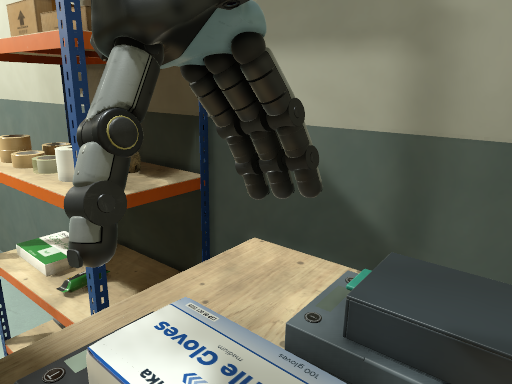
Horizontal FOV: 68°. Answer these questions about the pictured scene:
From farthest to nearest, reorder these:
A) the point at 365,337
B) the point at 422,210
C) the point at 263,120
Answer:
the point at 422,210, the point at 365,337, the point at 263,120

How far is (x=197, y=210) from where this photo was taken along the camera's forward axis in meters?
1.395

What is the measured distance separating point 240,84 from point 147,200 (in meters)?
0.897

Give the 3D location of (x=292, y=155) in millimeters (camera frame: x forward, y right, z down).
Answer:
(313, 30, -30)

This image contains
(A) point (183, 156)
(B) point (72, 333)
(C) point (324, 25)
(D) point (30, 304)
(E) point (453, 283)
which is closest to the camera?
(E) point (453, 283)

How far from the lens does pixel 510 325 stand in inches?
14.51

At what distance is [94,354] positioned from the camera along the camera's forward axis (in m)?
0.337

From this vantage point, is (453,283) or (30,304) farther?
(30,304)

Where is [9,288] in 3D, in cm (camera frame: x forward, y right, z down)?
(236.4, -155.0, 60.7)

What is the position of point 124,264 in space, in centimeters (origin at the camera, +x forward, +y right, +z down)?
(157.3, -55.0, 30.3)

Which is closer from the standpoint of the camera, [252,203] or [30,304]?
[252,203]

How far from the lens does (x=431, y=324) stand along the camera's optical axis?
0.368 meters

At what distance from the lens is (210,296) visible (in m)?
0.648

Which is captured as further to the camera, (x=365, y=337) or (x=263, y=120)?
(x=365, y=337)

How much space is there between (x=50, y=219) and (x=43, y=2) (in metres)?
1.430

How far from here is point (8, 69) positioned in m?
2.156

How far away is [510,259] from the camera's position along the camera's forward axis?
805 millimetres

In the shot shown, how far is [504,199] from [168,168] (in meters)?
1.061

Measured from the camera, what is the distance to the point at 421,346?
0.375 metres

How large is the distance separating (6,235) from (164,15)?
3112 mm

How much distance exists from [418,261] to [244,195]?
781 mm

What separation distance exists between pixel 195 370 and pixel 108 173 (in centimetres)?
19.9

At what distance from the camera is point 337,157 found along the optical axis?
1005 millimetres
